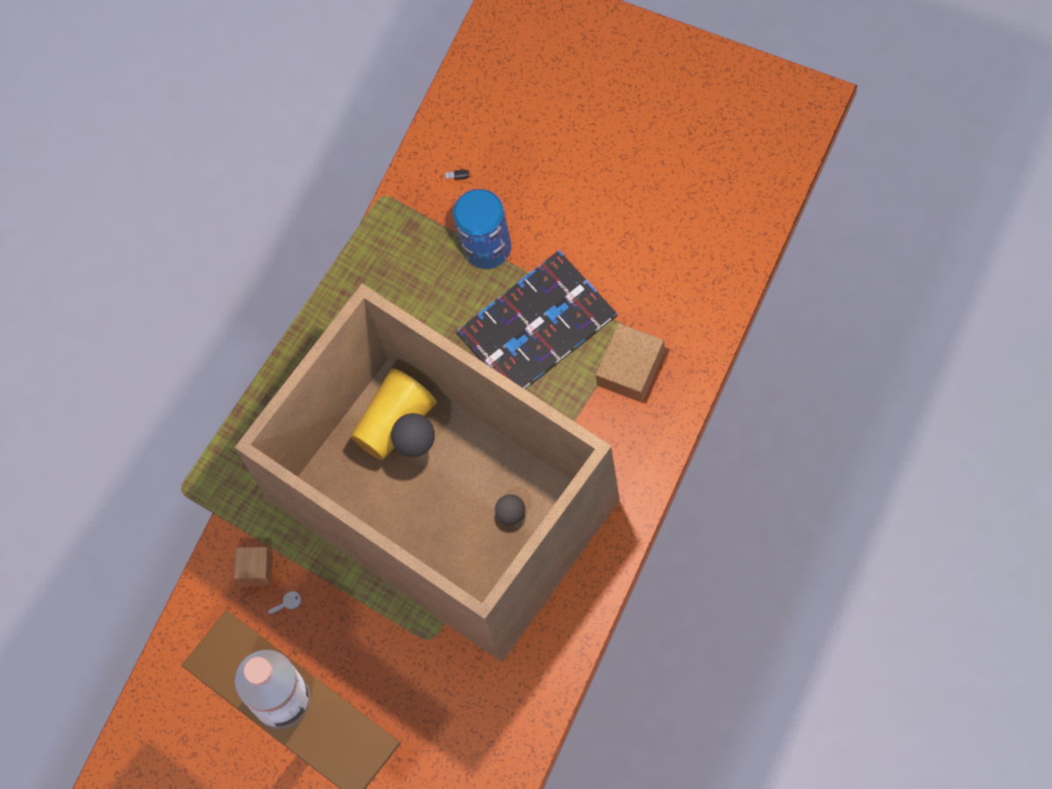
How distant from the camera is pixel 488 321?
10.473ft

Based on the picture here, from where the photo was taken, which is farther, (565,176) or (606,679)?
(606,679)

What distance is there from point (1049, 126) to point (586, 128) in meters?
1.234

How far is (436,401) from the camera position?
312.8cm

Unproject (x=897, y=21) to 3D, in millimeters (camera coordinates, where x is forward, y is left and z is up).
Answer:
(4289, -662, 665)

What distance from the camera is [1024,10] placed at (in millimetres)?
4275

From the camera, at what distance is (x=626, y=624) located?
12.983 feet

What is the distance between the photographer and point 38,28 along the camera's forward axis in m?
4.432

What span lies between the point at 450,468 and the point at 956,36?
5.256 ft

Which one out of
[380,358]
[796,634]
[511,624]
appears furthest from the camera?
[796,634]

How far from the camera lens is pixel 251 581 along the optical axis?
3.085 meters

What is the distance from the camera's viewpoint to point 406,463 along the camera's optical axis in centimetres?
314.2

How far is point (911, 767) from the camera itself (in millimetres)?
3839

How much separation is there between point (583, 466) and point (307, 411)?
0.383m

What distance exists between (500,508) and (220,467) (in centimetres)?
38.4

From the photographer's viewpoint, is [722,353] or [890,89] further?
[890,89]

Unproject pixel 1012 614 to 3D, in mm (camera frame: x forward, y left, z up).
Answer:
(3909, -790, -358)
